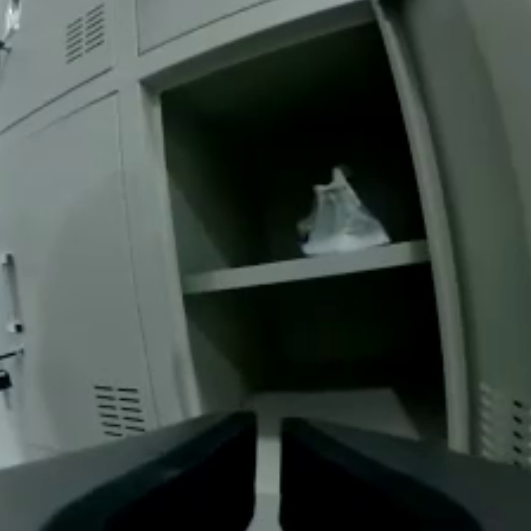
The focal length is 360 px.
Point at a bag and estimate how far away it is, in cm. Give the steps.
Position in the image: (344, 212)
Edges: (301, 245), (364, 203)
Size in the image = sqrt((364 - 301)**2 + (245 - 203)**2) = 76 px
Actual size ~ 7.9 cm
Distance = focal length * actual size / size in the image = 360 * 7.9 / 76 = 37.4 cm
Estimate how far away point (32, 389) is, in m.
0.41
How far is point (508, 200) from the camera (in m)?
0.18
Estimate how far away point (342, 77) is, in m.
0.41
